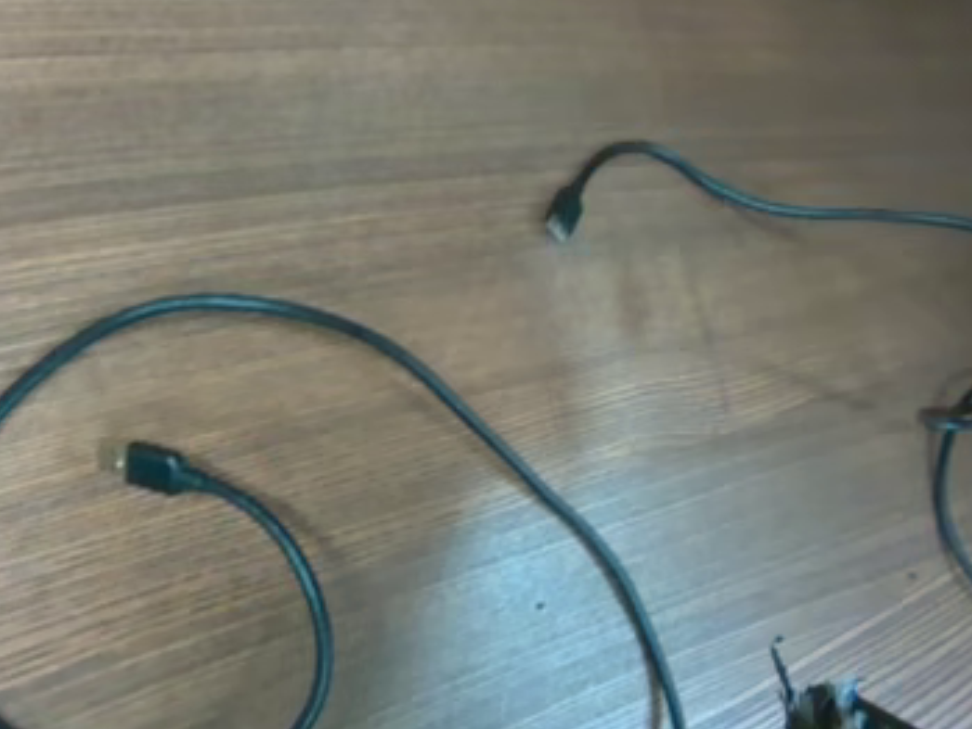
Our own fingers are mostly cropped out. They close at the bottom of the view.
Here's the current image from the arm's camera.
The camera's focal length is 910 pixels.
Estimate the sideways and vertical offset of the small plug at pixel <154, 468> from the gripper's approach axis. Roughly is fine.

left 75 mm; down 88 mm

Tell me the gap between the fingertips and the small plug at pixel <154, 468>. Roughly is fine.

233 mm

